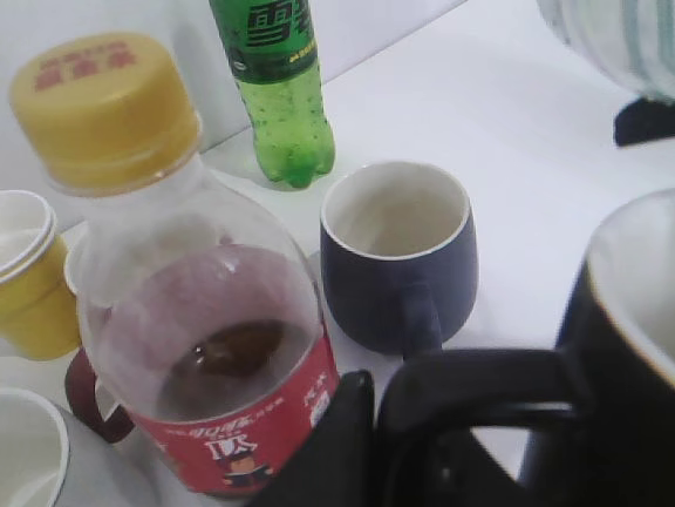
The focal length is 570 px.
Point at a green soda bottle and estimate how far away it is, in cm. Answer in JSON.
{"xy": [280, 81], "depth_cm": 37.2}
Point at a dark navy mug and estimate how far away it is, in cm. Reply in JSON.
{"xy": [397, 258], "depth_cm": 25.5}
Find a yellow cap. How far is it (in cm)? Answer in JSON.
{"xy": [108, 112], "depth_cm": 10.4}
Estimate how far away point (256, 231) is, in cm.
15.0
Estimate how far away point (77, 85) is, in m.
0.106
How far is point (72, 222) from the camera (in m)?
0.439
